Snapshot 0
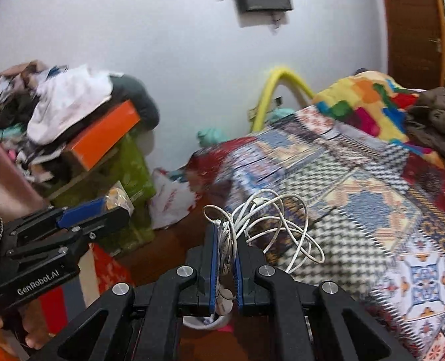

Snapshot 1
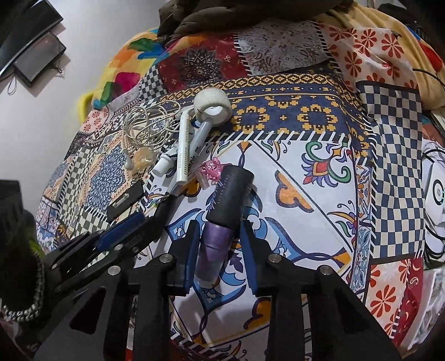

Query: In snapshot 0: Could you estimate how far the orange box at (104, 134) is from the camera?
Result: The orange box at (104, 134) lies at roughly 55.6 centimeters from the camera.
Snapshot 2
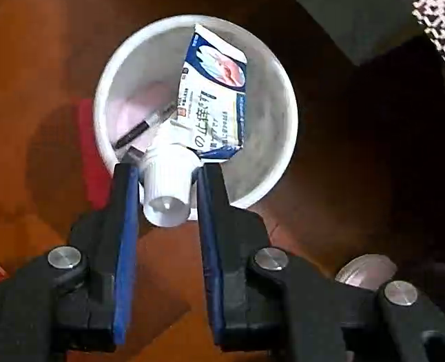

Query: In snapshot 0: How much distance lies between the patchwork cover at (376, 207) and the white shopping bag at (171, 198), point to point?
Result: The white shopping bag at (171, 198) lies at a distance from the patchwork cover at (376, 207) of about 91.9 centimeters.
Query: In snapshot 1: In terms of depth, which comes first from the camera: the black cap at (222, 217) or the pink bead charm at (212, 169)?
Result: Measured from the camera, the closer of the black cap at (222, 217) and the pink bead charm at (212, 169) is the black cap.
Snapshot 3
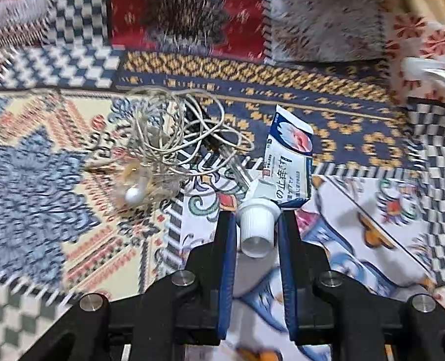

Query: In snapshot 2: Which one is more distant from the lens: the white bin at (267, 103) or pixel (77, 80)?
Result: When the white bin at (267, 103) and pixel (77, 80) are compared by camera distance, the farther is pixel (77, 80).
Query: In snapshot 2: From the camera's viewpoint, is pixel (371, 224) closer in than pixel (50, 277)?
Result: no
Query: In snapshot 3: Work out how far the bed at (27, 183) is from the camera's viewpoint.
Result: The camera is separated from the bed at (27, 183) by 20.6 centimeters.
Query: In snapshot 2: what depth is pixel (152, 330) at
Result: From the look of it, pixel (152, 330) is 55.3 centimeters from the camera.
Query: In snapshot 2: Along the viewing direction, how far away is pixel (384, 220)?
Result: Pixel (384, 220) sits 63.7 centimeters from the camera.
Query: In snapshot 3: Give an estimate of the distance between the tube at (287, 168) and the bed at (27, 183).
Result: The actual distance between the tube at (287, 168) and the bed at (27, 183) is close to 19.8 centimeters.
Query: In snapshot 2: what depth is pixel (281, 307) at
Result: Pixel (281, 307) sits 7.7 centimeters from the camera.
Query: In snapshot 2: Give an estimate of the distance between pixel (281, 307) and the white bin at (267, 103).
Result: The distance of pixel (281, 307) from the white bin at (267, 103) is about 35.8 centimeters.
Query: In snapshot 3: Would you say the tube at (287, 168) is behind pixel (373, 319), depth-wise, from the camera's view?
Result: yes
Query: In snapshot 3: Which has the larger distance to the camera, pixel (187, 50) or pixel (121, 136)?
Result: Measured from the camera, the farther of pixel (187, 50) and pixel (121, 136) is pixel (187, 50).
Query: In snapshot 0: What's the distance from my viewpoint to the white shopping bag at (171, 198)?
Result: In camera coordinates, the white shopping bag at (171, 198) has a depth of 104.6 centimeters.
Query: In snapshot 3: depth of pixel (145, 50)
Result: The distance between the lens and pixel (145, 50) is 27.8 centimeters.
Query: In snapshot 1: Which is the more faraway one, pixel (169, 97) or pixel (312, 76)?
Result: For pixel (169, 97) versus pixel (312, 76), the deeper object is pixel (169, 97).
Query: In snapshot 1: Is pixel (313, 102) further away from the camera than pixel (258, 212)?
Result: yes
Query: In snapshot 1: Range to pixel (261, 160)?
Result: Seen from the camera, pixel (261, 160) lies at a depth of 14.5 centimeters.
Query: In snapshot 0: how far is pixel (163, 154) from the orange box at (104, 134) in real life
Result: Straight-line distance, the orange box at (104, 134) to pixel (163, 154): 69.7 centimeters.
